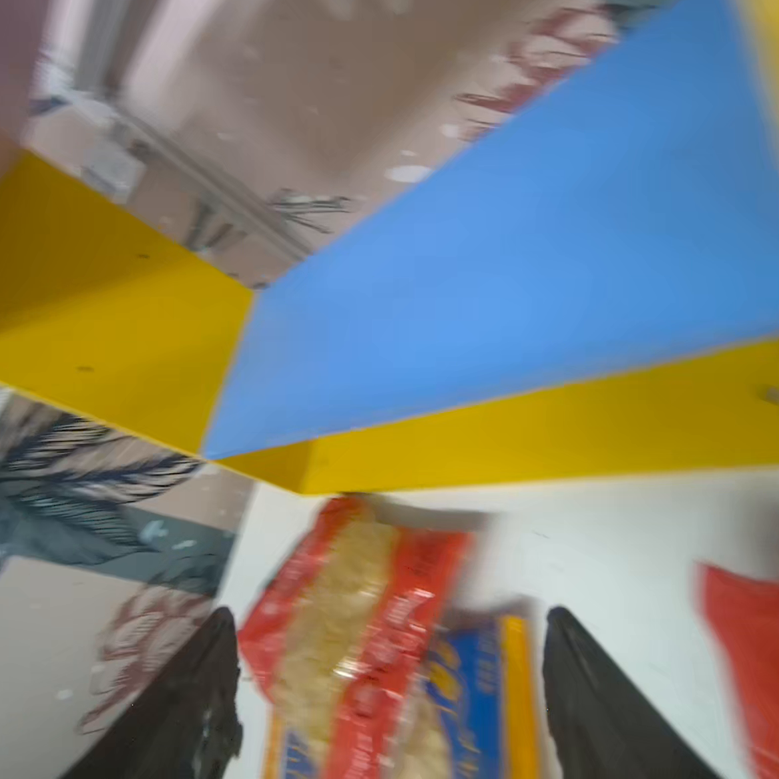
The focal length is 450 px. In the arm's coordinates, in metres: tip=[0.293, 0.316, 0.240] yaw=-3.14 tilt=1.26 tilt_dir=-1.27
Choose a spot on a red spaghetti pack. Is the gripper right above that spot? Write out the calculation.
Red spaghetti pack: at (333, 638)
Where the gripper would land: (708, 711)
Error right in the picture ≈ -0.223 m
Error up in the picture ≈ 0.048 m
Picture right, in the arm's axes = (cos(yaw), sin(yaw)) = (cos(-3.14), sin(-3.14)) = (-1.000, -0.002)
Picture up, in the arm's axes = (-sin(yaw), cos(yaw)) = (0.002, -1.000)
Move = error right * picture right + error up * picture up = -0.223 * (-1.000, -0.002) + 0.048 * (0.002, -1.000) = (0.223, -0.048) m
New position = tip + move = (0.293, 0.316) + (0.223, -0.048) = (0.516, 0.268) m
Length of the move = sqrt(0.223^2 + (-0.048)^2) = 0.228 m
Lined up (within 0.02 m)? 0.228 >= 0.02, so no
